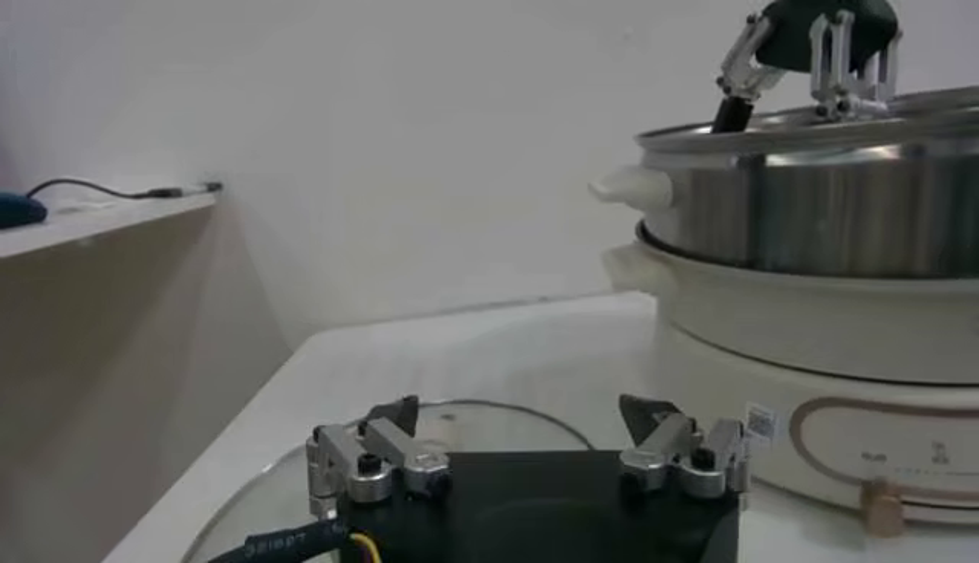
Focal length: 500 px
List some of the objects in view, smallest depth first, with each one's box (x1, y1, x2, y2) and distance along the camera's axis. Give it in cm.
stainless steel steamer pot: [604, 87, 979, 278]; 22.0 cm
white electric cooker: [590, 58, 979, 535]; 24.8 cm
dark blue object: [0, 193, 47, 229]; 45.5 cm

